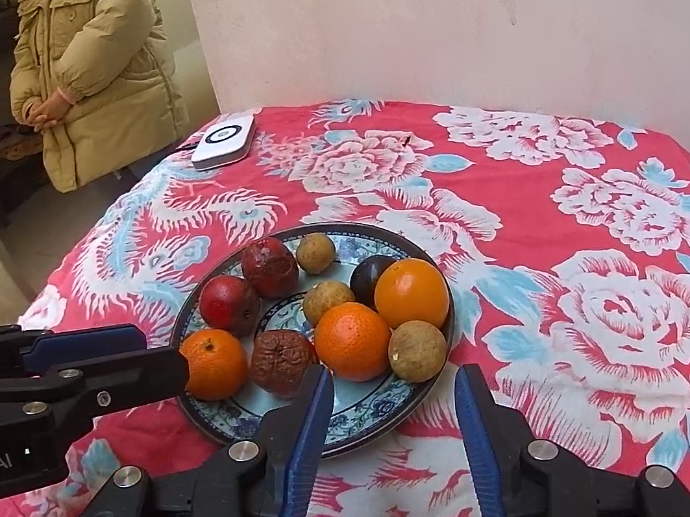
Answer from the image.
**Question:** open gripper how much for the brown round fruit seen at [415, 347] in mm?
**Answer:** 23

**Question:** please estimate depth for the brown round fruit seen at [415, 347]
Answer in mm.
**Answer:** 150

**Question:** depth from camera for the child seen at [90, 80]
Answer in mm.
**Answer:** 515

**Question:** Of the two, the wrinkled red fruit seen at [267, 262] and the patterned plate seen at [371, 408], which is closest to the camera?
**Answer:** patterned plate

